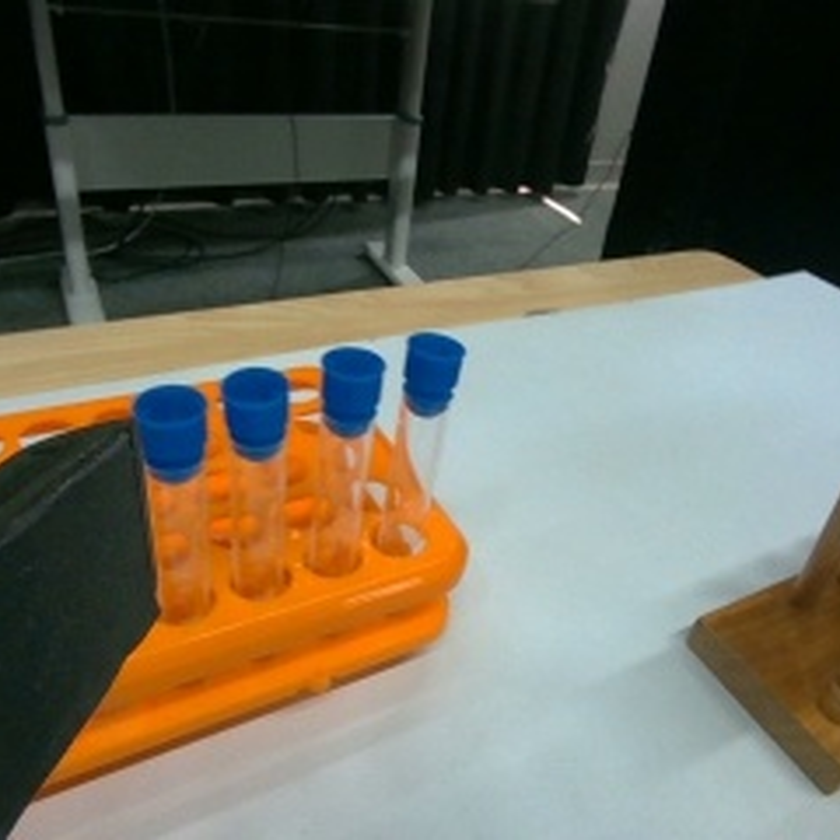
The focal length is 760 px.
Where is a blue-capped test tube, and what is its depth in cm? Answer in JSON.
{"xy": [253, 390], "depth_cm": 18.3}
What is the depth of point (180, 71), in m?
1.779
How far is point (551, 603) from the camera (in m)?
0.294
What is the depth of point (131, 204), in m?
1.986
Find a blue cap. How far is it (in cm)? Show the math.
Pixel: (169, 407)
Endpoints: (169, 386), (169, 481)
Size in the image = 481 - 386 = 95 px
Physical size ≈ 2.2 cm
Depth = focal length × physical size / size in the image = 760 × 2.2 / 95 = 17.6 cm
